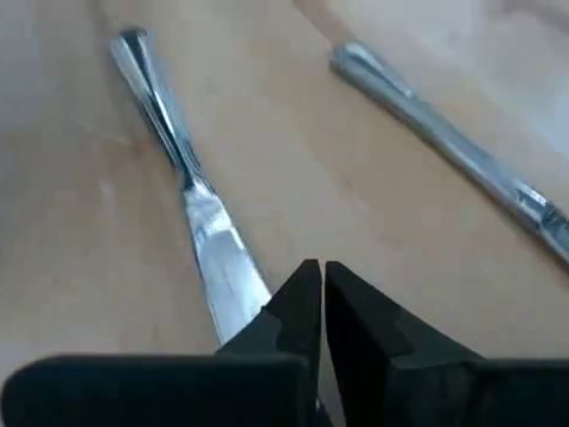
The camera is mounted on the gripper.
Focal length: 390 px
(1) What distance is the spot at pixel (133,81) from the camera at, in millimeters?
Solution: approx. 163 millimeters
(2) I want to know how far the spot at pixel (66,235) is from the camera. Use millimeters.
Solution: approx. 127 millimeters
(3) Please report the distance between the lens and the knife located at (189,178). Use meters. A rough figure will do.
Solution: approx. 0.14 meters
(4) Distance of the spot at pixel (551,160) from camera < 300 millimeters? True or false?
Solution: true
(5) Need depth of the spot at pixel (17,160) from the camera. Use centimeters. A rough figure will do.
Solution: approx. 14 centimeters
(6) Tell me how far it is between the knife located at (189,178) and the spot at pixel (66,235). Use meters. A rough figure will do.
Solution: approx. 0.04 meters
